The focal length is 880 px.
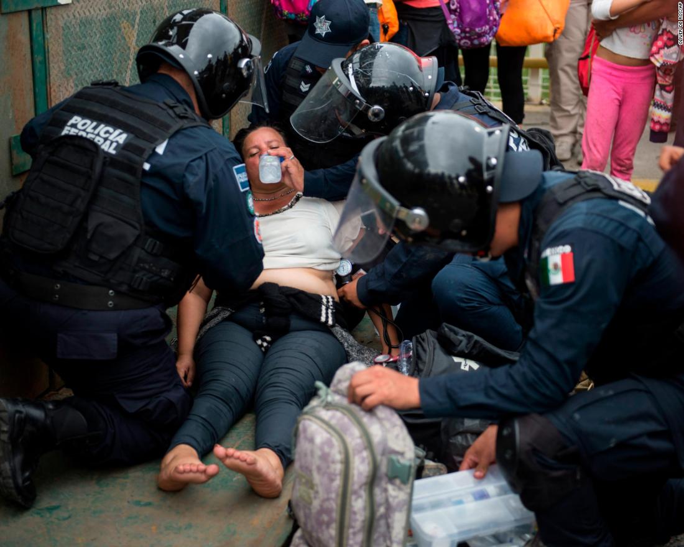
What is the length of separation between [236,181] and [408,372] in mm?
948

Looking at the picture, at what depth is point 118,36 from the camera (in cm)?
399

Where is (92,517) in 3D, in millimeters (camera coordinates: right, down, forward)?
(-822, 803, 2891)

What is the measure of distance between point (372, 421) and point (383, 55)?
1.84m

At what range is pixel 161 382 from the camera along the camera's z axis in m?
3.09

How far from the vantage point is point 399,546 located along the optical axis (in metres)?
2.39

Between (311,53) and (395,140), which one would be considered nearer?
(395,140)

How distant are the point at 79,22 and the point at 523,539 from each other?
104 inches

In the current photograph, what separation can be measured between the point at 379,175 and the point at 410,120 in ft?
0.58

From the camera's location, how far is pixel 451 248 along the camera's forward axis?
243cm

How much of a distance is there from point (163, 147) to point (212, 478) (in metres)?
1.18

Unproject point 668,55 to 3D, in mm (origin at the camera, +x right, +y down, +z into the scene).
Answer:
(1853, -1242, 4988)

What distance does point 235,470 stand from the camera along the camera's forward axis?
9.27ft

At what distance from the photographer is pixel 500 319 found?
352 centimetres

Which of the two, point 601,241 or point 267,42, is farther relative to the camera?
point 267,42

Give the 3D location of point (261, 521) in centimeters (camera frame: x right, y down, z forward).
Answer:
(-26, 82, 289)

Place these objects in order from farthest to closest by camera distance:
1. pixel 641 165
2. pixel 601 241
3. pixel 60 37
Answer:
pixel 641 165
pixel 60 37
pixel 601 241

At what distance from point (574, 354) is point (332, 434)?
0.66 metres

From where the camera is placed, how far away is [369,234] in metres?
2.84

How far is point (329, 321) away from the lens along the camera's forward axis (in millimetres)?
3643

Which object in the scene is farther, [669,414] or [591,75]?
[591,75]

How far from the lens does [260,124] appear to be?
4039mm

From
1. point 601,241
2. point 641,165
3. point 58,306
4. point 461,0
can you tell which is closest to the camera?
point 601,241
